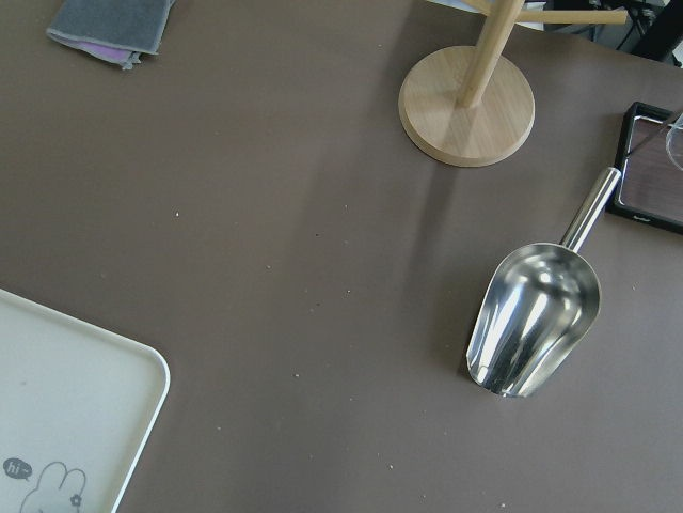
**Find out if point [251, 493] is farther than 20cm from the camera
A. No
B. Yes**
B. Yes

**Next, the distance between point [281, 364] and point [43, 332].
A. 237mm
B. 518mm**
A. 237mm

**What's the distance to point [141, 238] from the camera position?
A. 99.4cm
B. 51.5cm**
B. 51.5cm

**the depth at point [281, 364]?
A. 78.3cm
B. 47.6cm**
B. 47.6cm

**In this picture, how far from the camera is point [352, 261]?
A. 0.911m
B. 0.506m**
B. 0.506m

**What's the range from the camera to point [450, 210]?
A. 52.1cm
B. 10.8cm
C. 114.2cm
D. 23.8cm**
A. 52.1cm

